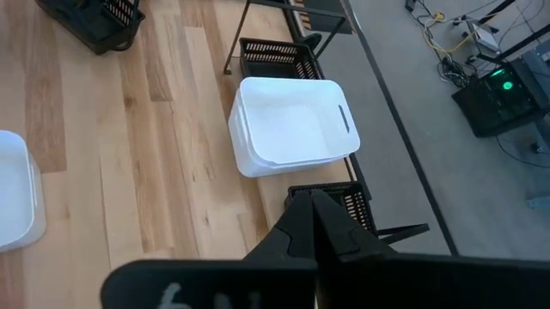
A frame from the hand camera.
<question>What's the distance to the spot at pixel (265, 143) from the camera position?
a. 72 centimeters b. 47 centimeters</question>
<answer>b. 47 centimeters</answer>
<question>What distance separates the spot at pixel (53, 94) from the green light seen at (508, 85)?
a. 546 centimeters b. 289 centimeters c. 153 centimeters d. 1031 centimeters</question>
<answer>b. 289 centimeters</answer>
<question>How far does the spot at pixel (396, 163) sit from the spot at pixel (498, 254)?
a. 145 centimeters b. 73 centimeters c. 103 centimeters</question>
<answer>c. 103 centimeters</answer>
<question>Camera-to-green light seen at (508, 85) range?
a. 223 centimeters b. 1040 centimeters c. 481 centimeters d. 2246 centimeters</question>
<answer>a. 223 centimeters</answer>
